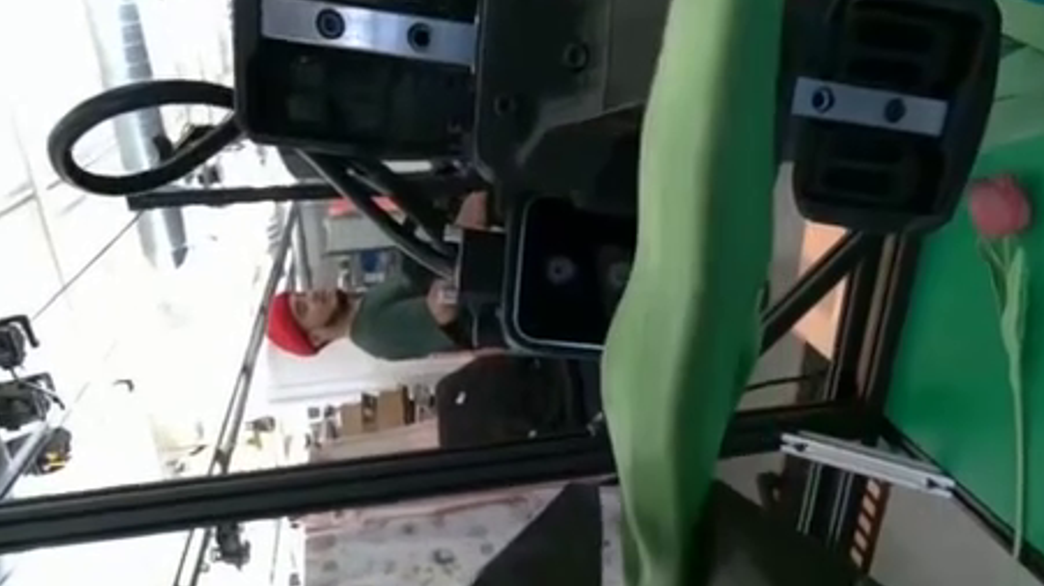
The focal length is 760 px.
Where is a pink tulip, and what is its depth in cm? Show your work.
Pixel: (996, 195)
Edges: (993, 178), (1007, 237)
Apparent size = √((1007 - 993)² + (237 - 178)²) = 61 px
True size ≈ 4.3 cm
Depth = focal length × true size / apparent size = 760 × 4.3 / 61 = 53.6 cm
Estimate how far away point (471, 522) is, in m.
3.34
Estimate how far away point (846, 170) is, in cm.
19.5
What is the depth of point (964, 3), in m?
0.18
